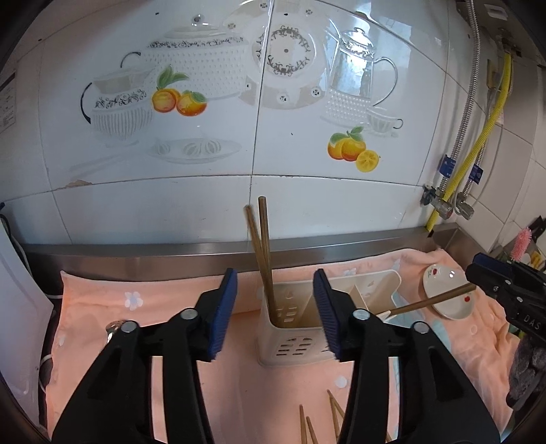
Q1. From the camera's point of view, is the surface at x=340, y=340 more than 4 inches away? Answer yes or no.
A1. no

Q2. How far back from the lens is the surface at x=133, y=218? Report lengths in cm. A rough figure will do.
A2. 25 centimeters

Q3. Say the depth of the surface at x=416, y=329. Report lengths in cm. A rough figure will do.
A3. 6 centimeters

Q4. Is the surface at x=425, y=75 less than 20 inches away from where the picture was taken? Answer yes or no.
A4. yes

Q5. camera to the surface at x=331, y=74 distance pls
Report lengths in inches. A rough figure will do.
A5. 8 inches

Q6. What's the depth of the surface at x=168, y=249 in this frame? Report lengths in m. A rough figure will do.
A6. 0.29 meters

